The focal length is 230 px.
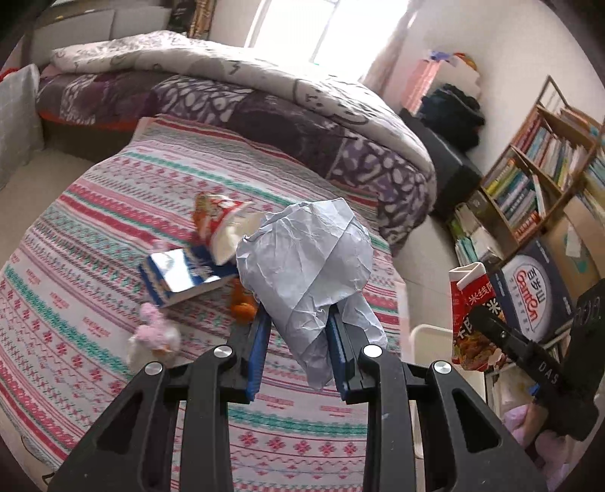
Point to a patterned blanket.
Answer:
(94, 235)

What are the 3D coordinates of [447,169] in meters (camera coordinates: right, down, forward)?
(0.840, -0.458, 1.059)

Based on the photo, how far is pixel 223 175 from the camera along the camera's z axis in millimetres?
374

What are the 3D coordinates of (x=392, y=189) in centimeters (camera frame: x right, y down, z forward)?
(22.6, -14.7, 51.2)

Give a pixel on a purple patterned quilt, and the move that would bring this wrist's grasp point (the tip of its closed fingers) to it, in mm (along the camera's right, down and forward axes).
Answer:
[264, 113], offset (-76, -349, 333)

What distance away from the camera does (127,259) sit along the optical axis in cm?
23.4

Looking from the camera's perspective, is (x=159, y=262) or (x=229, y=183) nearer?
(x=159, y=262)

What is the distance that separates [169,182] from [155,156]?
0.09 meters

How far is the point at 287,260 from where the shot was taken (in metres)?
0.11

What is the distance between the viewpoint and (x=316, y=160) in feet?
1.65

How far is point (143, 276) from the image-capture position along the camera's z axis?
20.0cm

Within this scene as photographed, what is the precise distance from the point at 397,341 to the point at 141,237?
1.247ft

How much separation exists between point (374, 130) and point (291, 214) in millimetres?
527

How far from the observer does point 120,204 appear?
0.27 m

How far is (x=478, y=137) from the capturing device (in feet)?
4.09

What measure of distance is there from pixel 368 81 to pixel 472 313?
7.878 feet

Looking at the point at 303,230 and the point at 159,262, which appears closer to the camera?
the point at 303,230

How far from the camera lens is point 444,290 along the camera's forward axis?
33.31 inches

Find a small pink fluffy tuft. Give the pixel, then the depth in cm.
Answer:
(155, 329), 16.9 cm

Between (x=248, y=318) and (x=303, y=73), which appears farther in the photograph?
(x=303, y=73)

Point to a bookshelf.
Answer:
(536, 177)
